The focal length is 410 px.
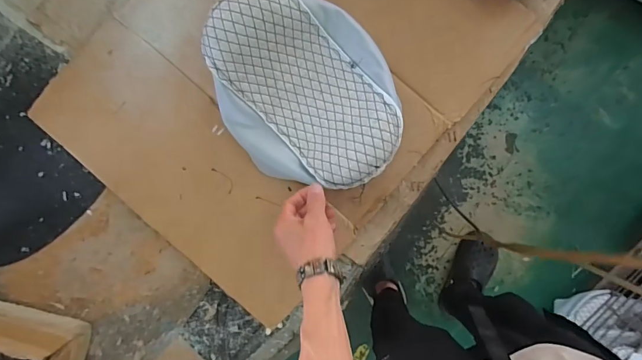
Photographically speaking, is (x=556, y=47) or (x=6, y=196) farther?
(x=556, y=47)

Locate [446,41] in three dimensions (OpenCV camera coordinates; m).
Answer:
(0.185, -0.206, 0.589)

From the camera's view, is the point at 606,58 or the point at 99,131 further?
the point at 606,58

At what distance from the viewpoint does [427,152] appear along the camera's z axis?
1.987 ft

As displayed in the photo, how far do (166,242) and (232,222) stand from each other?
0.106m

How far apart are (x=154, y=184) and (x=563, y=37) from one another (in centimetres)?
138.5

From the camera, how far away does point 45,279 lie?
611 millimetres

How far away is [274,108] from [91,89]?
288mm

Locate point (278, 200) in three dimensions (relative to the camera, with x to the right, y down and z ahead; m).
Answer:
(-0.065, 0.031, 0.616)

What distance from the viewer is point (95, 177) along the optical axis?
62.1cm

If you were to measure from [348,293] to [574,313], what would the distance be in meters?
0.854

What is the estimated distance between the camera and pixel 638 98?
4.274 ft

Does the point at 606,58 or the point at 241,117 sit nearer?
the point at 241,117

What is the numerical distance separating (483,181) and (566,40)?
1.837 ft

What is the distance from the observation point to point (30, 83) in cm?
62.6

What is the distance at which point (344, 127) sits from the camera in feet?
1.857

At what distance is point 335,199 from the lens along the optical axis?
0.609 metres

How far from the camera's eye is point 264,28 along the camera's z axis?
1.710ft

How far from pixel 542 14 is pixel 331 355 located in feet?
1.863

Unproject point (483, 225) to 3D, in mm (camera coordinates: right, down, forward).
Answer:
(533, 150, 1330)

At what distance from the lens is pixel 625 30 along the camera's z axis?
1310 millimetres
